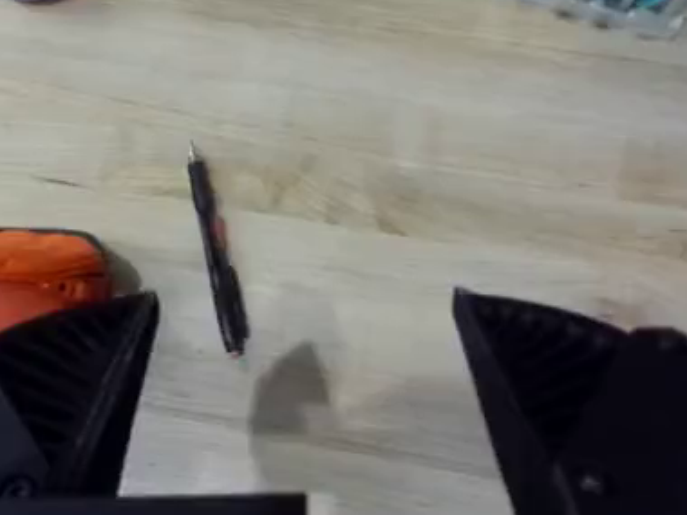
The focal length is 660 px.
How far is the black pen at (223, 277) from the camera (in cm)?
44.8
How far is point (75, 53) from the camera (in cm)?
47.1
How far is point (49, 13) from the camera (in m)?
0.480
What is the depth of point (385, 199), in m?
0.428
